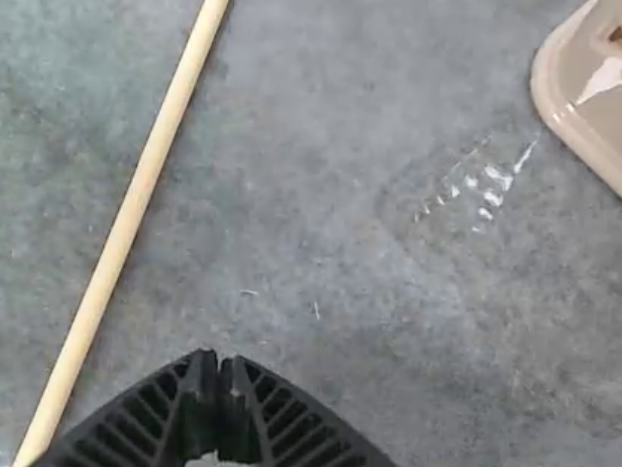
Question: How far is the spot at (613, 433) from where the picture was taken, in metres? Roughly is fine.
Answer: About 0.16 m

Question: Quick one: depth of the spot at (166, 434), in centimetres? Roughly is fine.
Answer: About 10 cm

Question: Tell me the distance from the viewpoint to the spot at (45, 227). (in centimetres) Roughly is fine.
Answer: About 17 cm

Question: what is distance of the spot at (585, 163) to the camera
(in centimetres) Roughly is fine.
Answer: About 18 cm

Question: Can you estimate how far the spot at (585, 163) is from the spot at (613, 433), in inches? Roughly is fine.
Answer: About 3 in

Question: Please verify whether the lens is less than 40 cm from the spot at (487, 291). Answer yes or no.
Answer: Yes

